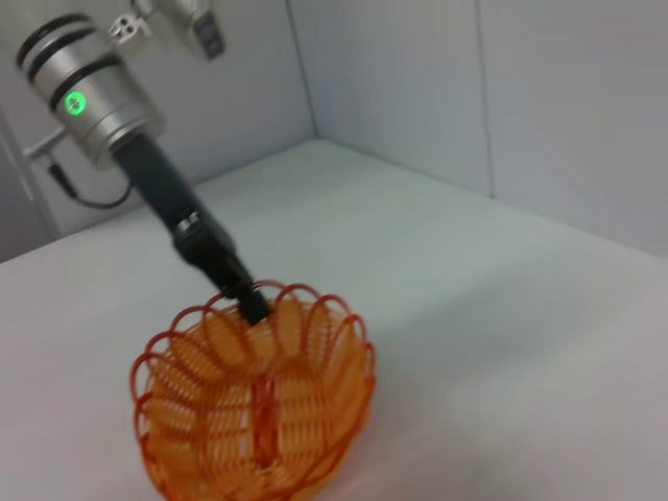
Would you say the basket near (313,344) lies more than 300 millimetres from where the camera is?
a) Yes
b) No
a)
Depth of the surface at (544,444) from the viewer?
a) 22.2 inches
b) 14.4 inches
b)
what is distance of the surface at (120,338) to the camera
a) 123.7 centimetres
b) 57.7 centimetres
b)
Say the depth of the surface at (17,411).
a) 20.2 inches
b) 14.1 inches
a)
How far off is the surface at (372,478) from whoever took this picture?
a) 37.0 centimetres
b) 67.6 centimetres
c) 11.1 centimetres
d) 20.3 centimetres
a)
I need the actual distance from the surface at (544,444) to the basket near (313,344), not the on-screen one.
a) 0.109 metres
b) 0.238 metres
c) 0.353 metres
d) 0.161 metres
d)
